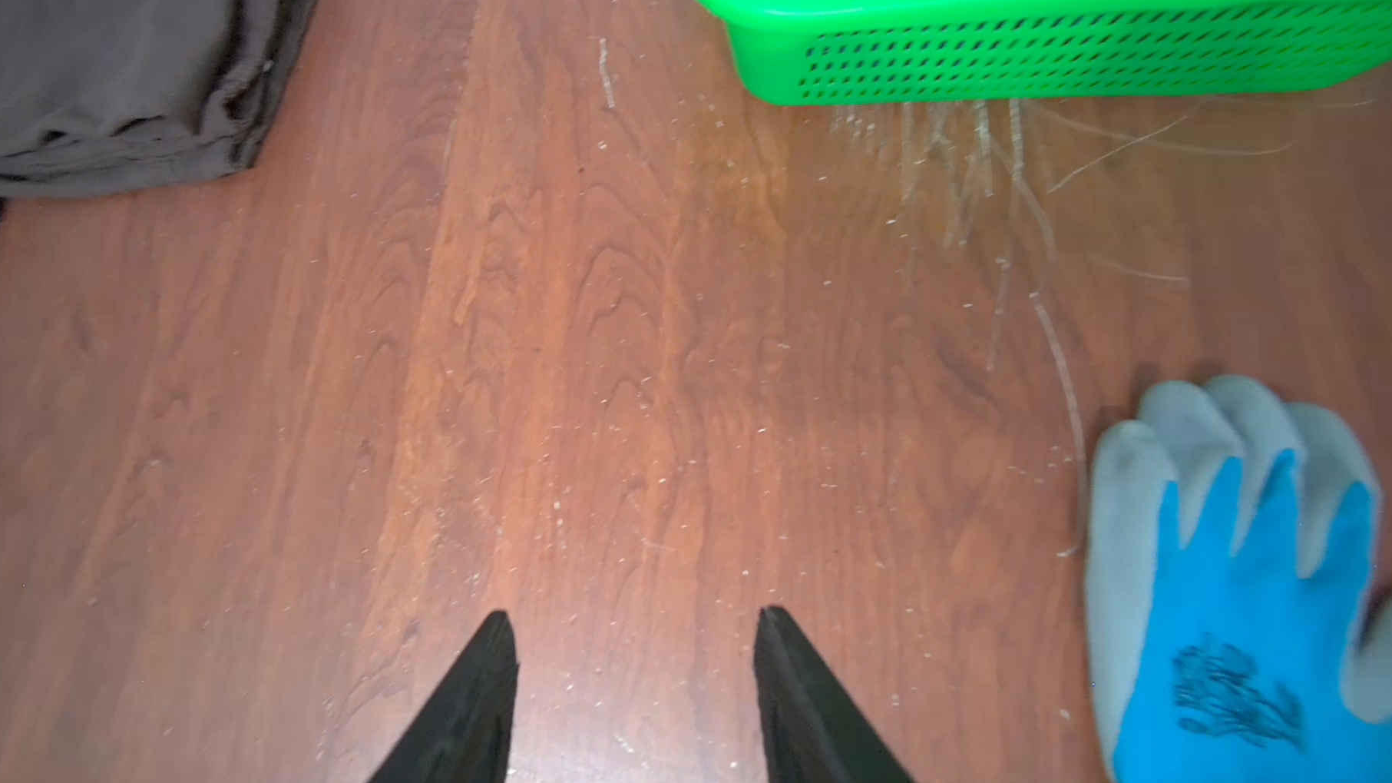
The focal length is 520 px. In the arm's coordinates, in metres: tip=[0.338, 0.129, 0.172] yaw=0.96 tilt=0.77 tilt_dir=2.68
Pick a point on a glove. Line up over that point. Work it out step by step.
Glove: at (1246, 705)
Spot straight below the gripper: (700, 570)
Gap right in the picture ≈ 0.203 m
Gap up in the picture ≈ -0.039 m
Picture right, in the arm's axes = (cos(yaw), sin(yaw)) = (cos(0.96), sin(0.96)) = (0.574, 0.819)
Picture up, in the arm's axes = (-sin(yaw), cos(yaw)) = (-0.819, 0.574)
Move = gap right * picture right + gap up * picture up = 0.203 * (0.574, 0.819) + (-0.039) * (-0.819, 0.574) = (0.148, 0.144) m
Target = tip + move = (0.338, 0.129) + (0.148, 0.144) = (0.486, 0.273) m
Length of the move = sqrt(0.148^2 + 0.144^2) = 0.206 m
Lined up to begin with (within 0.02 m)? 0.206 >= 0.02, so no
